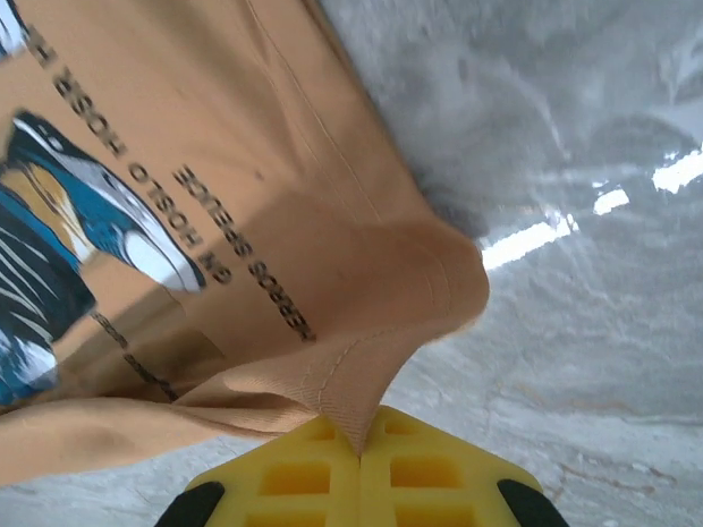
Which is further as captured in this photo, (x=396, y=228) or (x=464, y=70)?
(x=396, y=228)

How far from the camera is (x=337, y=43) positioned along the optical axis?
0.111m

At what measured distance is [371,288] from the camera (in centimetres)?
14.8

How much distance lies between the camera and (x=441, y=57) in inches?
4.21

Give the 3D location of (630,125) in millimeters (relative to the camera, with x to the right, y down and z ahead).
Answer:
(67, -33, 105)

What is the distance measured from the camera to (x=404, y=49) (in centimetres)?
10.8

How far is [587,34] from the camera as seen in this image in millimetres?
97

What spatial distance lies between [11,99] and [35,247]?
0.204 ft

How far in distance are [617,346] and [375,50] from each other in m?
0.115

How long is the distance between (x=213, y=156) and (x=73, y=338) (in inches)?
5.23

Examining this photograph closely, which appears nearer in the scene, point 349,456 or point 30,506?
point 349,456

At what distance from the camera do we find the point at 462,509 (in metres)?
0.058

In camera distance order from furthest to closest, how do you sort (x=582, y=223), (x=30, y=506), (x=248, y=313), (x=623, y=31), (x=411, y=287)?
(x=30, y=506), (x=248, y=313), (x=411, y=287), (x=582, y=223), (x=623, y=31)

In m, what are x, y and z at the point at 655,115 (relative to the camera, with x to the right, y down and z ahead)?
(0.071, -0.035, 0.102)

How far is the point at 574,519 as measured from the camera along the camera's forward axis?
0.625ft

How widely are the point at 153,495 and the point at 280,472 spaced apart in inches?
10.71

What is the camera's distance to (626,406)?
15.0cm

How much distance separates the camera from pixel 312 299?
0.157 meters

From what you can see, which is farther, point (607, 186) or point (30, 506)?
point (30, 506)

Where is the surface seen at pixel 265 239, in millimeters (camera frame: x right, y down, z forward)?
(-29, -8, 149)

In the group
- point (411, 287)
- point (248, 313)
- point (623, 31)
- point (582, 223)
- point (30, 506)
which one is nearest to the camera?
point (623, 31)

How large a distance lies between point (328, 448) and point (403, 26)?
9.5 centimetres

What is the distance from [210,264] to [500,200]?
102 mm
